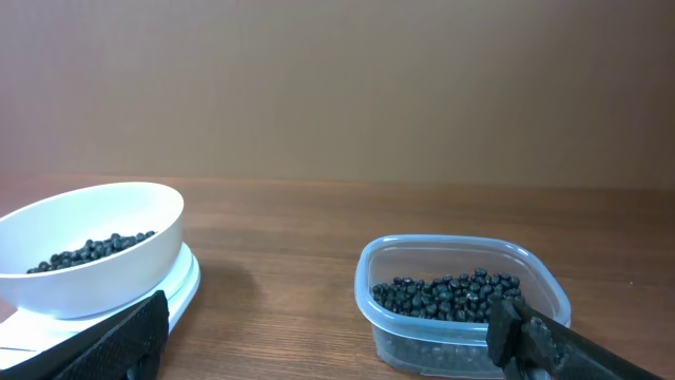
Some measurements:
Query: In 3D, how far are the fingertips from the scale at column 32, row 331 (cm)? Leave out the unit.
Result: 34.3
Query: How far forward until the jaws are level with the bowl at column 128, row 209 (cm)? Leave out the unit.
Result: 27.1
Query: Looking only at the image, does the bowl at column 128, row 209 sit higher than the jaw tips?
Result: yes
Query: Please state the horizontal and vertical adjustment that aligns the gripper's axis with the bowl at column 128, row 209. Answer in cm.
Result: left by 23.8, then down by 11.2
